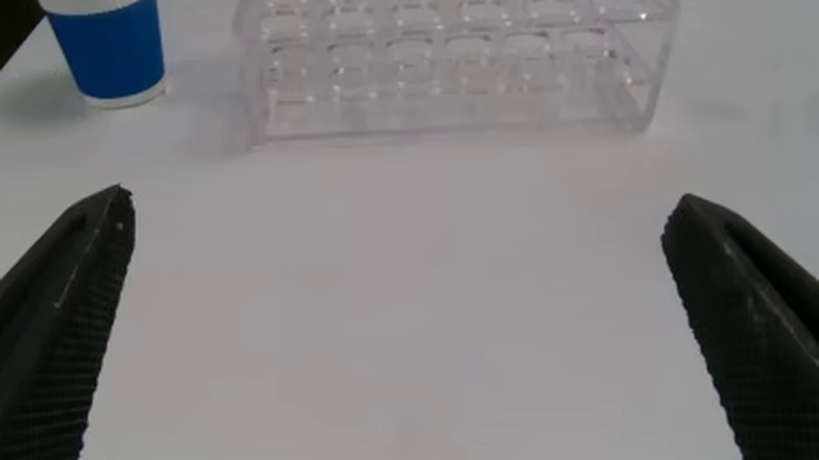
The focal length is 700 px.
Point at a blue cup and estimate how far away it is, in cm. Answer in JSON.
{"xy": [119, 65], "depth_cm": 44.1}
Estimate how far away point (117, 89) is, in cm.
45.1
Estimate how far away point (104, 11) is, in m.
0.415
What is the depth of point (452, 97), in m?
0.403
